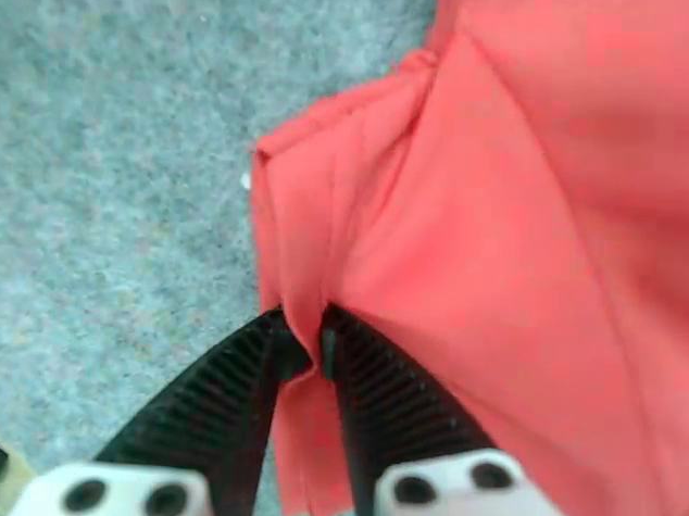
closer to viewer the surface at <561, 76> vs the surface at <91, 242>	the surface at <561, 76>
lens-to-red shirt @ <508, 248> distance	10.6 cm
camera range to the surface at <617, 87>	9.1 cm
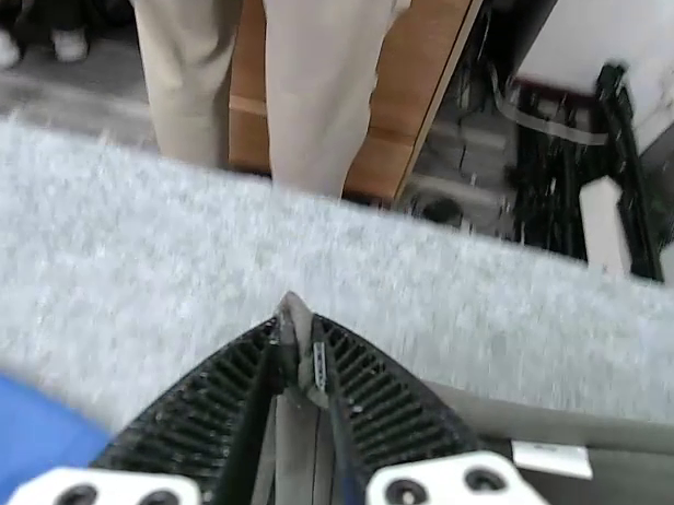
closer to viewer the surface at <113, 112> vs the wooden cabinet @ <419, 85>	the wooden cabinet @ <419, 85>
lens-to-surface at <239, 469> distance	8.6 cm
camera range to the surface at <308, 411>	12.3 cm
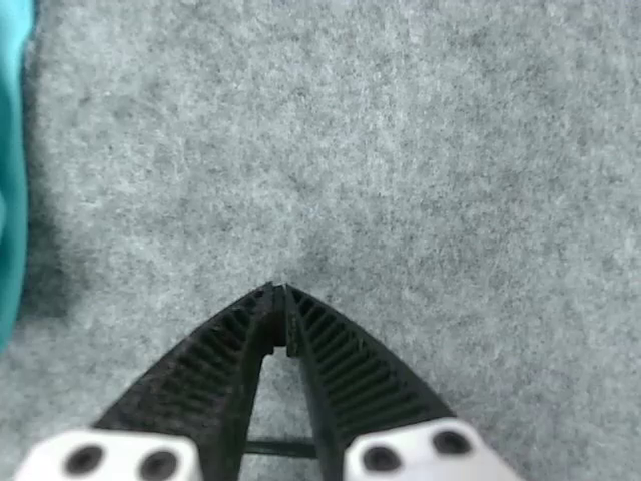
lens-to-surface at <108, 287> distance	14.2 cm
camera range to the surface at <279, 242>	14.8 cm
